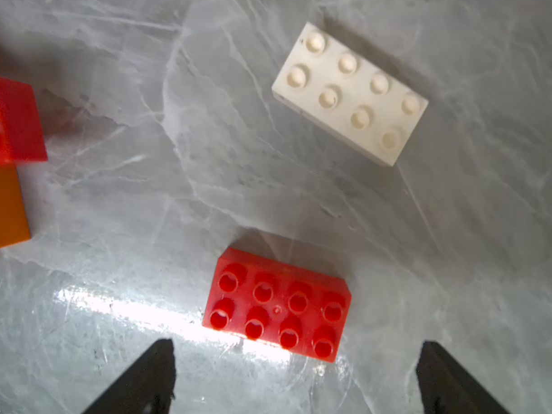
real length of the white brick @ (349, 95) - 6.4cm.
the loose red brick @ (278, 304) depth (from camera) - 14.0cm.
